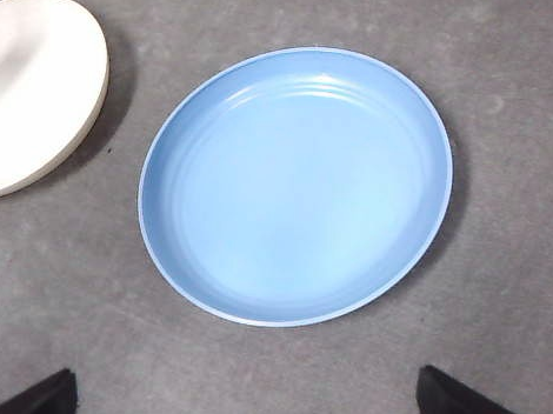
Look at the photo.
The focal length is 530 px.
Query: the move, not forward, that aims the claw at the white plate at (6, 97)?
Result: Left 20.1 centimetres and up 3.6 centimetres.
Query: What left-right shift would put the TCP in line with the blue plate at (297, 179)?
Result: Right 3.3 centimetres.
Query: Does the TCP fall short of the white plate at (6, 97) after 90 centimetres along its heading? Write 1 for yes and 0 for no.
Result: 0
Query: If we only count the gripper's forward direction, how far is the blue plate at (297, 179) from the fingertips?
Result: Around 24.7 centimetres.
